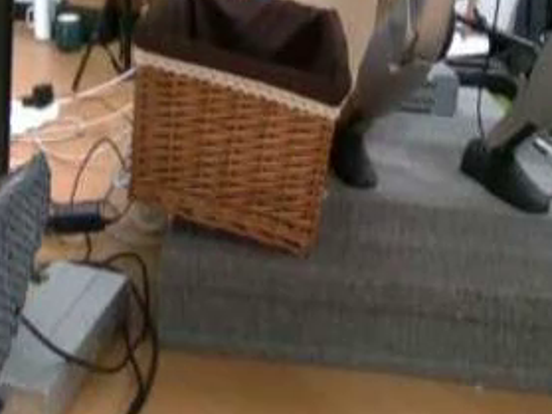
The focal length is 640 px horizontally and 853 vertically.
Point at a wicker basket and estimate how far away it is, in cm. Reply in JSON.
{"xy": [230, 153], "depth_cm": 94.2}
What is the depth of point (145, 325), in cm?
98.9
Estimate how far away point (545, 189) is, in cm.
127.3
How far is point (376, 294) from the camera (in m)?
0.931
